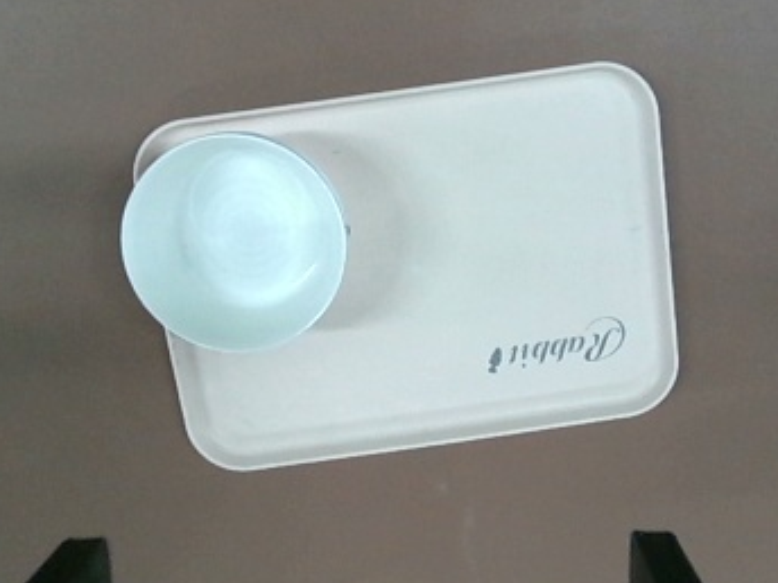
Query: How much should the hand move in the plane normal to the approach direction to point right at the bowl seen at column 231, row 242 in mm?
Result: Left 105 mm, then up 19 mm
Query: Would lining up on the tray seen at column 514, row 279 mean heading right? Write 1 for yes and 0 for no.
Result: 1
Query: If the hand keeps moving straight where it points, how far until the fingertips are level with the tray seen at column 514, row 279 in mm?
Result: 372 mm
Query: How far forward must the end effector still travel before its fingertips come level with the bowl seen at column 231, row 242 in mm?
Result: 347 mm
